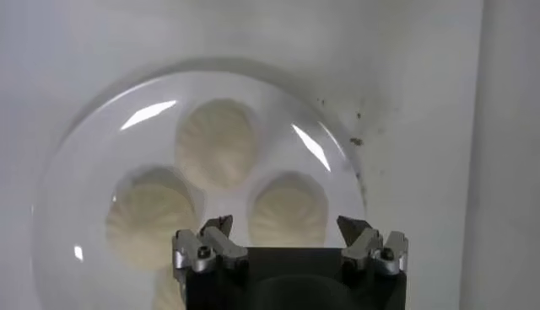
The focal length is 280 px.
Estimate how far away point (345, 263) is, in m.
0.148
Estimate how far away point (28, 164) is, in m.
0.263
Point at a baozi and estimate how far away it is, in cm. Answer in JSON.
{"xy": [214, 152], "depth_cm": 27.9}
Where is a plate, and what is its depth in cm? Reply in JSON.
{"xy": [101, 152], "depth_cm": 25.8}
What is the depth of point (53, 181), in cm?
25.0
